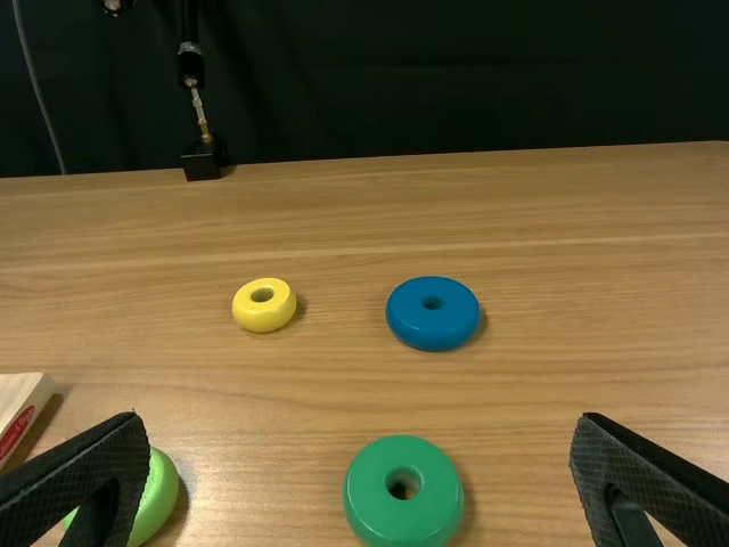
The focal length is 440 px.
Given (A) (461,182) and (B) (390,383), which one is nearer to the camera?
(B) (390,383)

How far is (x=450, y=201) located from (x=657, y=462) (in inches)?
17.15

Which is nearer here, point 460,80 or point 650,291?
point 650,291

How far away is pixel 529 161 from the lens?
55.9 cm

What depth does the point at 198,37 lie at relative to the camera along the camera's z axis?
1.889 feet

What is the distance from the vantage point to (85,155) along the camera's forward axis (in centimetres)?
74.7

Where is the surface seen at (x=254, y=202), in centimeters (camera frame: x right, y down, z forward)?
(-12.0, -8.5, 51.6)

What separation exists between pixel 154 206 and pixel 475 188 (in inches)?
14.89

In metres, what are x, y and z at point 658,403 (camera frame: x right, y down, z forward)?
(0.180, 0.077, 0.260)

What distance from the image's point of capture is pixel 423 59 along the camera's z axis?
625mm

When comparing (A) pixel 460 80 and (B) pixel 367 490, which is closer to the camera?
(B) pixel 367 490

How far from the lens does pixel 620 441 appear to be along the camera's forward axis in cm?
7.6

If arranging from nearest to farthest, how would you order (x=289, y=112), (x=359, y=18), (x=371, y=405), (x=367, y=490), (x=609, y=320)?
(x=367, y=490) → (x=371, y=405) → (x=609, y=320) → (x=359, y=18) → (x=289, y=112)

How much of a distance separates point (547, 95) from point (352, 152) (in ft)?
0.980

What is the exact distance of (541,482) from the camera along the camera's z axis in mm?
227

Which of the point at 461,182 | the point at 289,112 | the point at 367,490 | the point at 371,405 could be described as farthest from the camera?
the point at 289,112

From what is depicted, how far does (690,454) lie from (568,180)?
1.145 ft

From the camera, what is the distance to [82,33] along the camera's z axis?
63.9 centimetres

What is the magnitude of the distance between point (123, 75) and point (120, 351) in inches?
20.75

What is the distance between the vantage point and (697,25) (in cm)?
56.9

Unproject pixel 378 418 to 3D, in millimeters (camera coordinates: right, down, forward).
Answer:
(13, 87, 267)

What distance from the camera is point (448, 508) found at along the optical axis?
0.201m

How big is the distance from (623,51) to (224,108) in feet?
1.900
